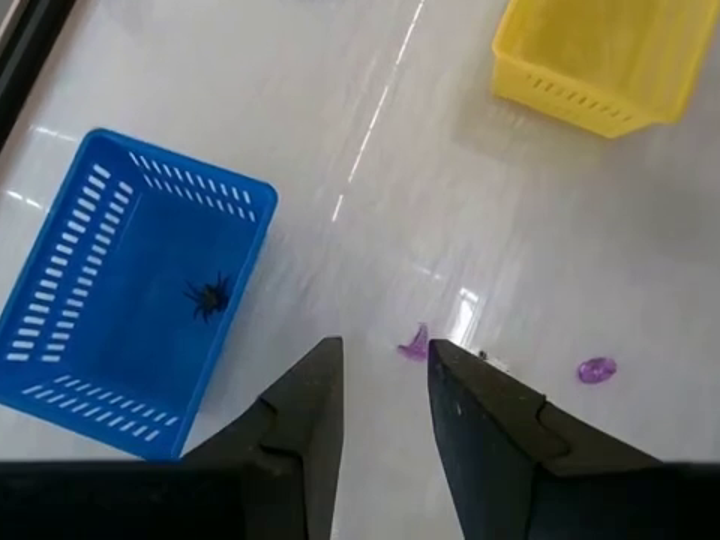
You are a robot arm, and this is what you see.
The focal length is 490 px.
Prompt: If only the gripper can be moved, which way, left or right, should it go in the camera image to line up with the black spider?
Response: left

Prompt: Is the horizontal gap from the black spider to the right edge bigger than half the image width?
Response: yes

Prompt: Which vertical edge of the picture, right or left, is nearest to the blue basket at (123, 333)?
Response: left

